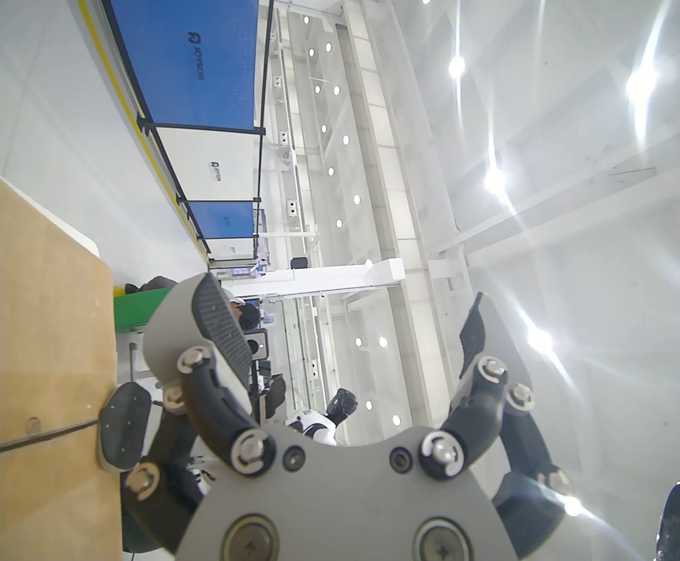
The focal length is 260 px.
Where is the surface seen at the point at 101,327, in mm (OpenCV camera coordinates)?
(-190, 37, 186)

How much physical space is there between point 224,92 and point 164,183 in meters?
1.44

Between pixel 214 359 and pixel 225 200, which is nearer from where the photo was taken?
pixel 214 359

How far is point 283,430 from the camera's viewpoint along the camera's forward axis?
6.4 cm

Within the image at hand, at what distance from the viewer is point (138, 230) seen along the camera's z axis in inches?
87.38

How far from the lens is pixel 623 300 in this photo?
9.809 ft

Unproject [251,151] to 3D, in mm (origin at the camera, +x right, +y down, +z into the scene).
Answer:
(-1082, -1450, 2816)

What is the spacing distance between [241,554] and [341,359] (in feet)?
24.18

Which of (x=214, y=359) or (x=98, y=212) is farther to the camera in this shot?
(x=98, y=212)

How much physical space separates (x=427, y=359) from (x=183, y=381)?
579.4cm

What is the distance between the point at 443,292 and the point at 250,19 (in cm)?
504.8

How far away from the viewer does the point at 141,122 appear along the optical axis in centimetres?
221.4

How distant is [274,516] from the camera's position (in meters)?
0.05

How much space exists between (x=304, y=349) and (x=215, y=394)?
7168 mm

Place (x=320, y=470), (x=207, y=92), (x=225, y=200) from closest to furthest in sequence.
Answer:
(x=320, y=470) < (x=207, y=92) < (x=225, y=200)

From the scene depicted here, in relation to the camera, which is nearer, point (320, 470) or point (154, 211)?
point (320, 470)

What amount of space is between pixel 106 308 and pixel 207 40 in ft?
8.00

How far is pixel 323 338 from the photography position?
22.865ft

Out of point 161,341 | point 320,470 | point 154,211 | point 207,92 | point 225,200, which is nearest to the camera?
point 320,470

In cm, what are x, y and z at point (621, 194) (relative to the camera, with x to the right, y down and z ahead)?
(333.4, -104.5, 280.6)

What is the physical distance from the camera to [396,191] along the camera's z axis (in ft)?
18.28

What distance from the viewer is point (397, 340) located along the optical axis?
603.8 centimetres

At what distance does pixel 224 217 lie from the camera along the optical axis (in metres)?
3.98
